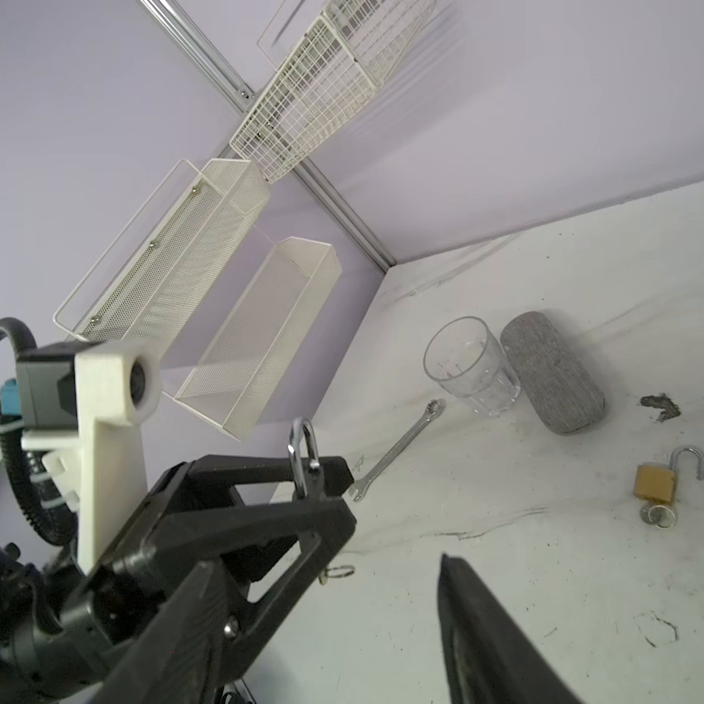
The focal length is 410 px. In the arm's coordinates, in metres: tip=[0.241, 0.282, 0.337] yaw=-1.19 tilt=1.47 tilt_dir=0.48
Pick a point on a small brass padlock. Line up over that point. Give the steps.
Small brass padlock: pixel (656, 484)
Going straight down, the gripper lands: below the image
Error right in the image ≈ 0.075 m
Error up in the image ≈ 0.155 m
Image right, in the arm's axes = (cos(yaw), sin(yaw)) = (cos(-1.19), sin(-1.19)) = (0.372, -0.928)
Image up, in the arm's axes = (-sin(yaw), cos(yaw)) = (0.928, 0.372)
Move = error right × image right + error up × image up = 0.075 × (0.372, -0.928) + 0.155 × (0.928, 0.372) = (0.172, -0.012) m
Goal = tip + move = (0.241, 0.282) + (0.172, -0.012) = (0.413, 0.270) m
Distance to move = √(0.172² + (-0.012)²) = 0.172 m
Lined up before the move (within 0.02 m)? 0.172 ≥ 0.02, so no
